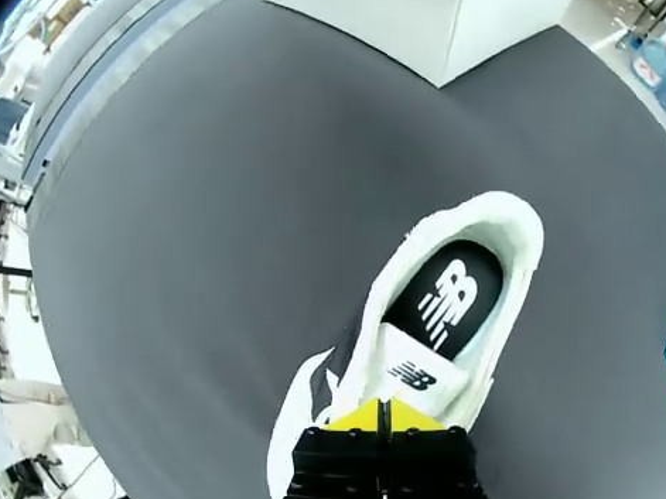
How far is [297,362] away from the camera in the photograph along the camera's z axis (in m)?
0.24

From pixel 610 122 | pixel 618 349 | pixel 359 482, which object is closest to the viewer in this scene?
pixel 359 482

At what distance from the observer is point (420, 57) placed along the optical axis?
24.7 centimetres

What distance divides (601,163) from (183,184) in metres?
0.47

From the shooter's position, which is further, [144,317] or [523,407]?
[144,317]

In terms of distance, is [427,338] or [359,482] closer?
[359,482]

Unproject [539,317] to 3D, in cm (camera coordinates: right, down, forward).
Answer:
(17.9, 5.6, 20.9)

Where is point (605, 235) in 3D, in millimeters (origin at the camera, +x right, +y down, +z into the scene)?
(272, -26, 207)

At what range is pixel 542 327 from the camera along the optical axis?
20.6 centimetres

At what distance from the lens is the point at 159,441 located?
251 mm

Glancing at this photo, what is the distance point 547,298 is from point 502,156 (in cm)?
14.2

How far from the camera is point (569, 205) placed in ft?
0.73

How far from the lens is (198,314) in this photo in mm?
267

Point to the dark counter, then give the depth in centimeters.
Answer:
(197, 197), 29.3 centimeters

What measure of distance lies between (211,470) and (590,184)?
0.51m

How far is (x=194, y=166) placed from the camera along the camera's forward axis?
30.3 cm

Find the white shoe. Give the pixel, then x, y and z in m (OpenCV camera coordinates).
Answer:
(457, 303), at (0.083, 0.035, 0.185)

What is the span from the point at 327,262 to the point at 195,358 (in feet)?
0.54

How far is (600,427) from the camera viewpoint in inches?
6.60
